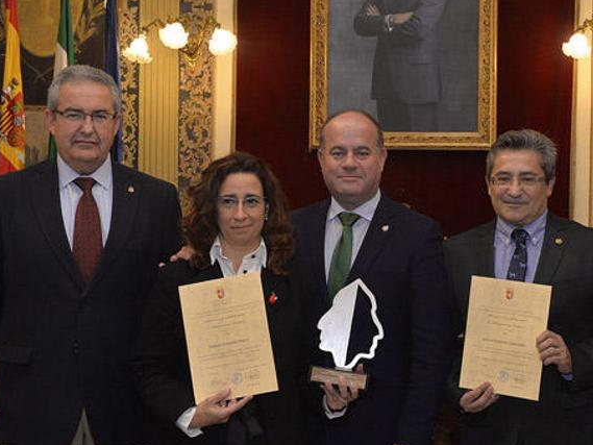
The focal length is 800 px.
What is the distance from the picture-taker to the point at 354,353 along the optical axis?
2238 mm

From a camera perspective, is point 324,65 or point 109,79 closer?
point 109,79

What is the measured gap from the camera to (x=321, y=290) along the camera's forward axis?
7.65 ft

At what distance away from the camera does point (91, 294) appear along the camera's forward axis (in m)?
2.37

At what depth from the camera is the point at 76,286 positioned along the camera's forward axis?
2370 millimetres

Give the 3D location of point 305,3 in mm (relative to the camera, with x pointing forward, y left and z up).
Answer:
(6467, -77, 1771)

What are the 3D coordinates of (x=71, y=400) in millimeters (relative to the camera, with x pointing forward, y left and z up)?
(2359, 649, -516)

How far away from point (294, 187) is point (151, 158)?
3.82 feet

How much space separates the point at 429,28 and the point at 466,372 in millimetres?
4538

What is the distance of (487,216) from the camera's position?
248 inches

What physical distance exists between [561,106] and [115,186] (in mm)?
4560

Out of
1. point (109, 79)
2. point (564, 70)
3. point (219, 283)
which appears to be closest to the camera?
point (219, 283)

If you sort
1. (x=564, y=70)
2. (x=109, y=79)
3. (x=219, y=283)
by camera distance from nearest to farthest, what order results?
(x=219, y=283) < (x=109, y=79) < (x=564, y=70)

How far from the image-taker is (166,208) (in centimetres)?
257

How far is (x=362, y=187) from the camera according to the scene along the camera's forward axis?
239cm

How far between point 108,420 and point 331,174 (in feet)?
3.21

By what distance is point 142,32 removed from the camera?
254 inches

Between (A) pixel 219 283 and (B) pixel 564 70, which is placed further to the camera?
(B) pixel 564 70

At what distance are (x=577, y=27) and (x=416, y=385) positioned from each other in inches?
185

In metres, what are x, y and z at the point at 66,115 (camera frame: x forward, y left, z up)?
(2.46, 0.69, 0.32)

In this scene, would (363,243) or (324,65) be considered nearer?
(363,243)

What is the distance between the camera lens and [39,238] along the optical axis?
7.84 ft

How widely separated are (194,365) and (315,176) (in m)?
4.46
